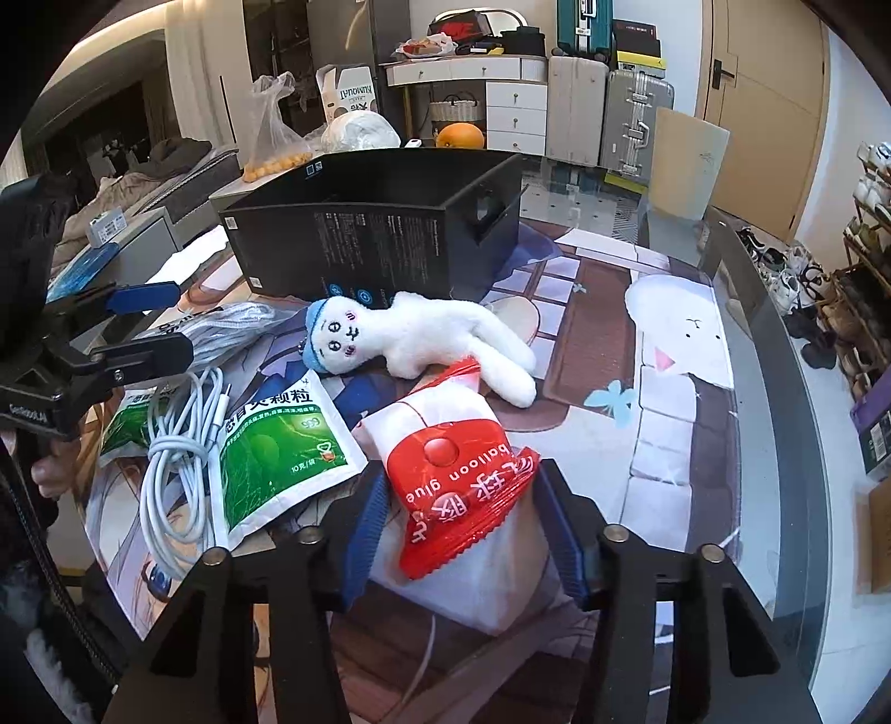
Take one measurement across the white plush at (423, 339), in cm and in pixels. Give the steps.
Physical size ≈ 3.7 cm
Edge pixels: (417, 378), (430, 299)
Size in the image = √((430 − 417)² + (378 − 299)²) = 80 px
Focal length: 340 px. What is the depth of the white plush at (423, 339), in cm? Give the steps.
Distance = focal length × physical size / size in the image = 340 × 3.7 / 80 = 15.7 cm
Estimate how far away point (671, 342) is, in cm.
17.5
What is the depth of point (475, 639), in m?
0.092
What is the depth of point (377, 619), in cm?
9.7
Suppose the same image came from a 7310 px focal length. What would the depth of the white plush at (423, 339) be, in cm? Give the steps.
Distance = focal length × physical size / size in the image = 7310 × 3.7 / 80 = 338.1 cm
